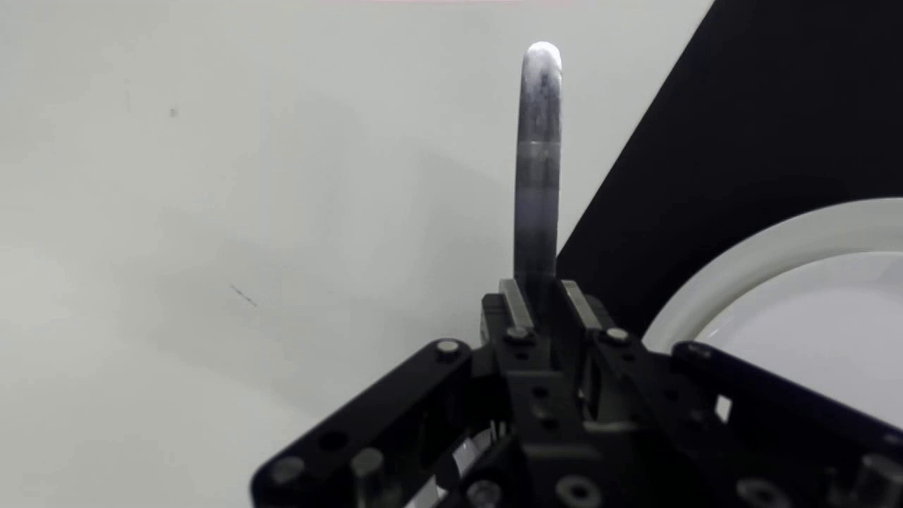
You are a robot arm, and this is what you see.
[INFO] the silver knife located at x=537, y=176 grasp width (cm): 1.5
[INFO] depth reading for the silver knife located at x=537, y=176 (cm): 16.3
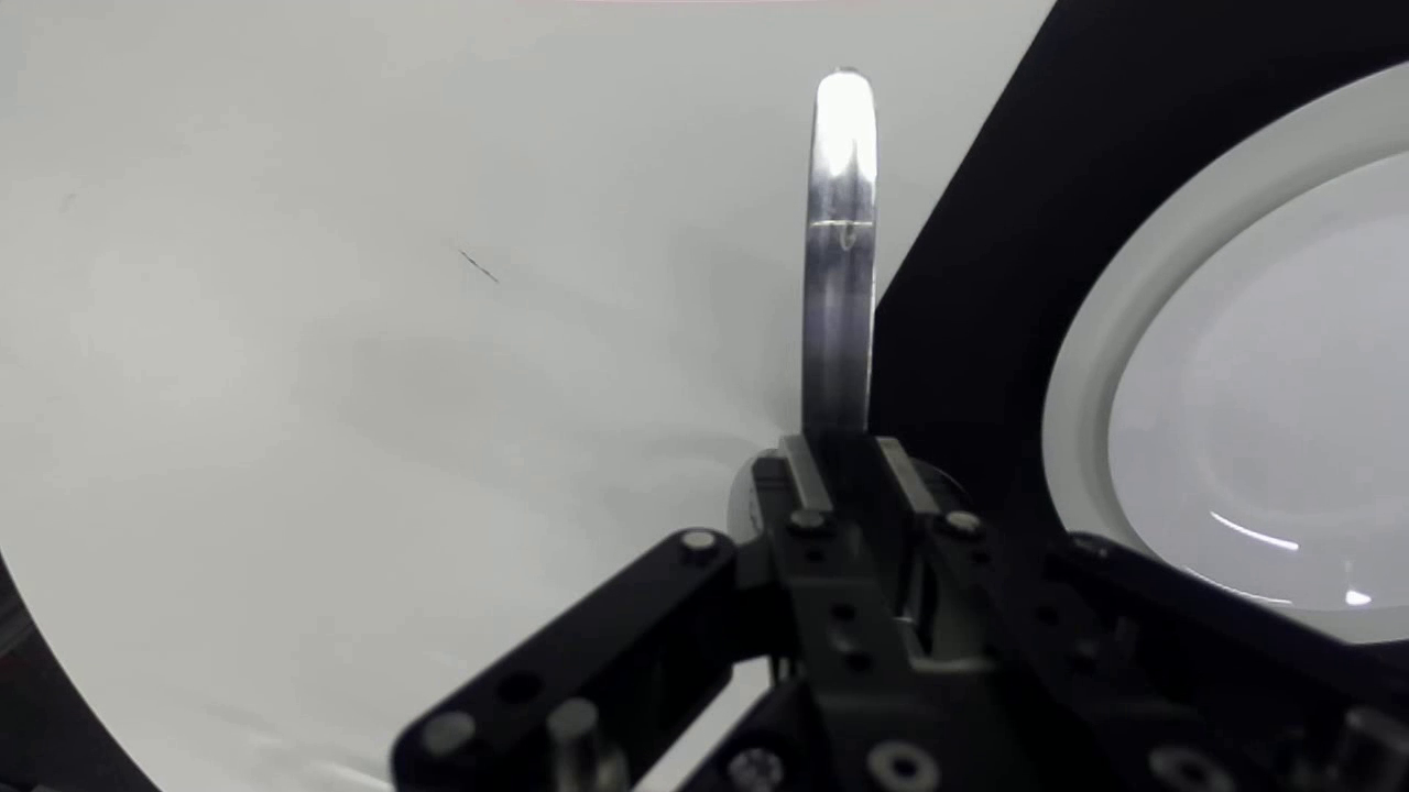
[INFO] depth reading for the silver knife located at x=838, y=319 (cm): 16.5
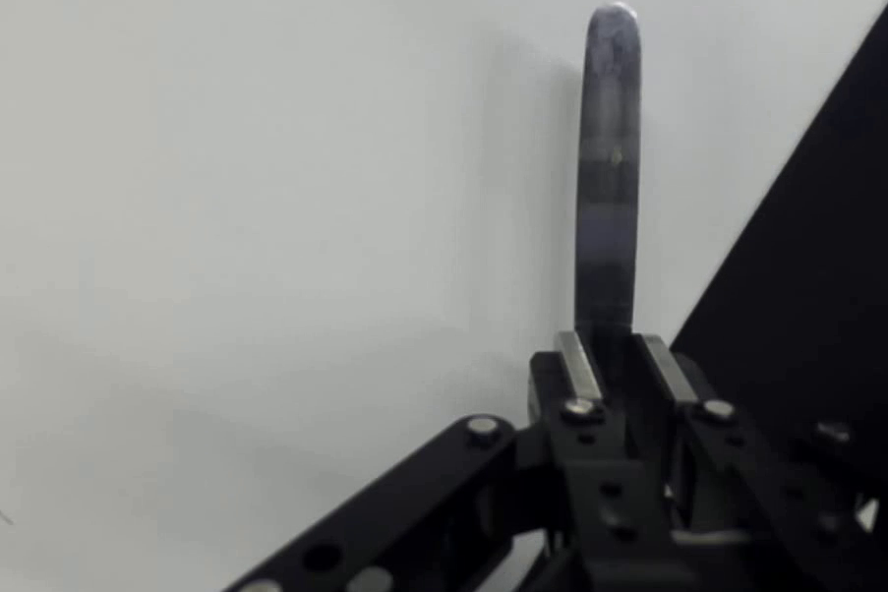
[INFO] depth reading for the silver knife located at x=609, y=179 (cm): 16.4
